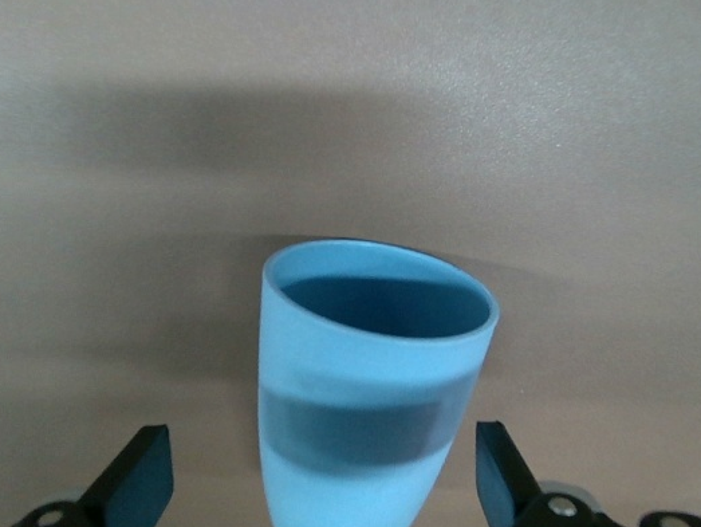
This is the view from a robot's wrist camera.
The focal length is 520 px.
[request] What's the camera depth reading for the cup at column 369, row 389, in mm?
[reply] 147
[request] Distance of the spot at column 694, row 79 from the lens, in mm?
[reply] 180
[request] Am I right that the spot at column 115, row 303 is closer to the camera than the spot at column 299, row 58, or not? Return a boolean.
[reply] false
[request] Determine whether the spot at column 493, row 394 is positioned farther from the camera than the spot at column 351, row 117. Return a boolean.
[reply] true
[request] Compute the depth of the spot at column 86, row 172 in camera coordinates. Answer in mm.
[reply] 201
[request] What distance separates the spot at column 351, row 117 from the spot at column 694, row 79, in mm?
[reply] 124
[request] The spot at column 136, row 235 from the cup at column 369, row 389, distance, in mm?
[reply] 118
